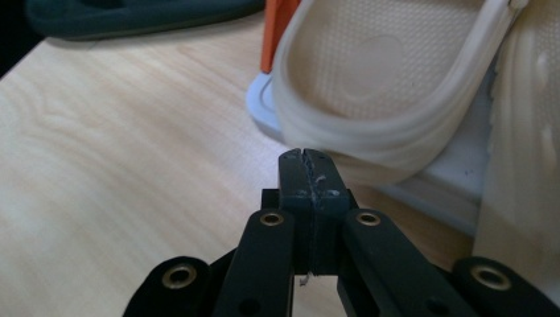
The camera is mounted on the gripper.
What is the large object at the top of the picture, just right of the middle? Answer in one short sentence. It is a cream-coloured clog-style shoe.
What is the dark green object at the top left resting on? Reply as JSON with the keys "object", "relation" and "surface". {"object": "dark green object", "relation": "on", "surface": "light wood-grain surface"}
How far does pixel (497, 153) lie from the point of view of this shot? 13 centimetres
Compute the depth of pixel (418, 78) in camera coordinates. 11 centimetres
Given 6 centimetres, is the cream rubber sandal at (398, 73) nearer the camera than that? True or false? False
Pixel (431, 197) — depth? 13 centimetres
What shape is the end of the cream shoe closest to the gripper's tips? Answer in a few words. Broad and rounded
